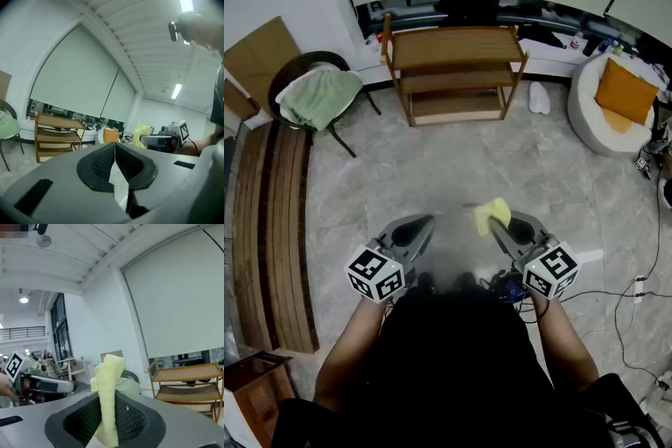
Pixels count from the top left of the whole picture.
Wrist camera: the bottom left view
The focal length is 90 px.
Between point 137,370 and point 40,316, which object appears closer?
point 137,370

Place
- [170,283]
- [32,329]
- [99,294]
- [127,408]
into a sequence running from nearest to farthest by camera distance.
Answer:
1. [127,408]
2. [170,283]
3. [99,294]
4. [32,329]

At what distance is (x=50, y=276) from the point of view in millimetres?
1780

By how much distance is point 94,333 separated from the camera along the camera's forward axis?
2.163m

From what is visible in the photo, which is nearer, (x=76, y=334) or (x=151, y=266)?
(x=151, y=266)

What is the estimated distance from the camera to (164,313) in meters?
1.322

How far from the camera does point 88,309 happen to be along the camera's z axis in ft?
7.518

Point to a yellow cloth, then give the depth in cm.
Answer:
[107, 389], 8.6 cm

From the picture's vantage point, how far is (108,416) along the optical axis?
78 mm

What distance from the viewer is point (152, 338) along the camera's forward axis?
4.816 ft

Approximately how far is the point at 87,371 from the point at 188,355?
2386 mm

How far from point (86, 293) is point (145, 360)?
2.139m

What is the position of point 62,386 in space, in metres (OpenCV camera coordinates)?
(-0.104, 0.106, 0.165)

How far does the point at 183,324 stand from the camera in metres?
1.147

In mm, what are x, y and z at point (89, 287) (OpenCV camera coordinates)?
(-564, -1235, 2237)

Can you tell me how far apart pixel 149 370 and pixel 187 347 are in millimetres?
769

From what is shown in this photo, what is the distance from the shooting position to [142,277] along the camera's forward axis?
1526mm

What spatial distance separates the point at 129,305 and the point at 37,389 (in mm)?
1599
